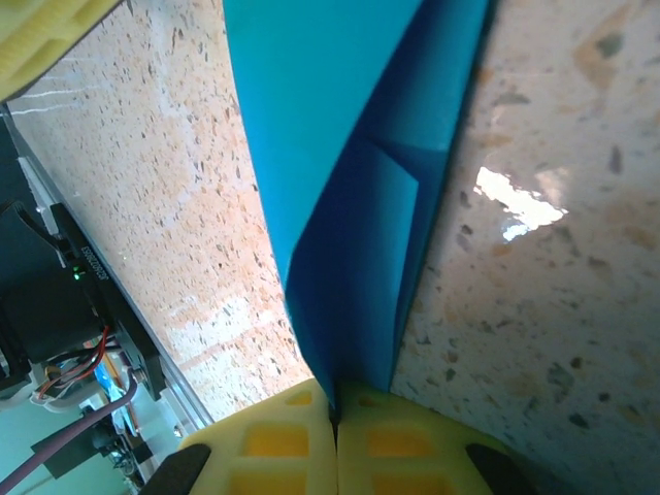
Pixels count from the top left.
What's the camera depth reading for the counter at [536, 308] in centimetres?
Around 5.0 cm
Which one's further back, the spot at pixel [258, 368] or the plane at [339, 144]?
The spot at pixel [258, 368]
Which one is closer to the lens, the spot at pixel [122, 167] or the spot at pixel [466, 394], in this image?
The spot at pixel [466, 394]
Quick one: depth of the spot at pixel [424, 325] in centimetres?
Around 6.7 cm
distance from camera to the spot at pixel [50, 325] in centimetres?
Around 29.4 cm
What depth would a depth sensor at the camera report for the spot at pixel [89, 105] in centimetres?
Around 17.5 cm
